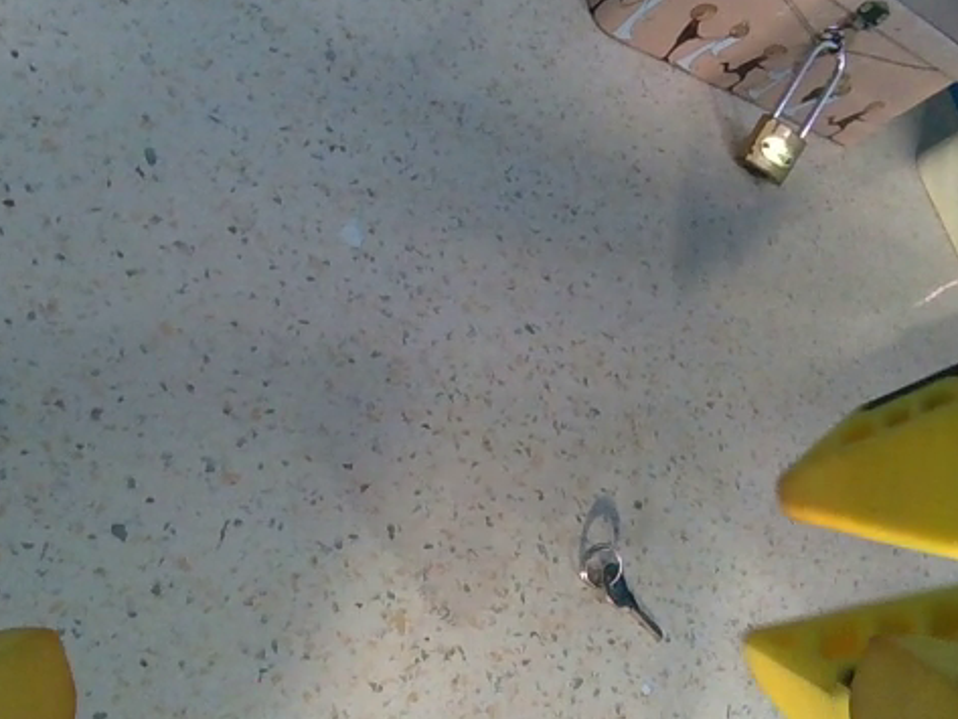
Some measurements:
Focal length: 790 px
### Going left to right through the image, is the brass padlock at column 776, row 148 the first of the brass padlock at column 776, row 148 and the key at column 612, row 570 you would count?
no

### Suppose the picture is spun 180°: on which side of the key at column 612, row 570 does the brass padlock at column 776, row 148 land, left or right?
left

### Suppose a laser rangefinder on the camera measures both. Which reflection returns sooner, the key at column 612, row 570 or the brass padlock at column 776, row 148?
the key

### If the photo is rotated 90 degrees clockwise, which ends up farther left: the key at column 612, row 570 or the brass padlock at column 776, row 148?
the key

